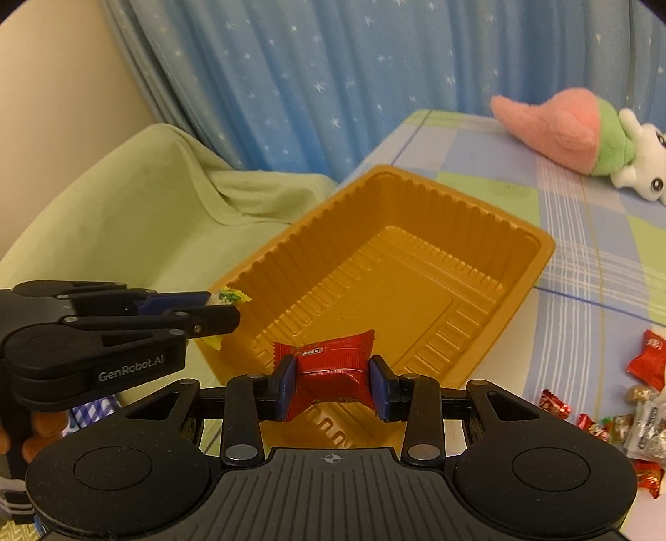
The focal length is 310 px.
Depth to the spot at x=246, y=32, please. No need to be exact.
0.66 m.
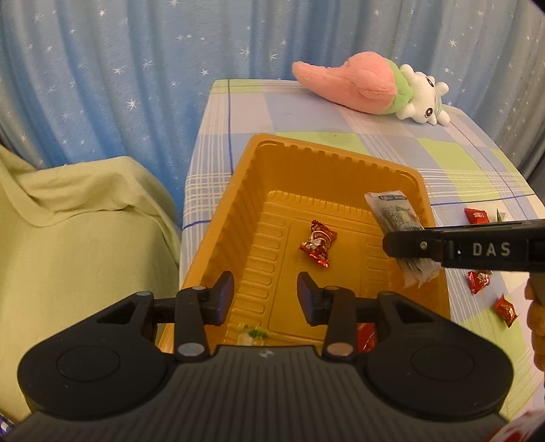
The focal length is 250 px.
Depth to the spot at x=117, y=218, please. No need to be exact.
0.70 m.
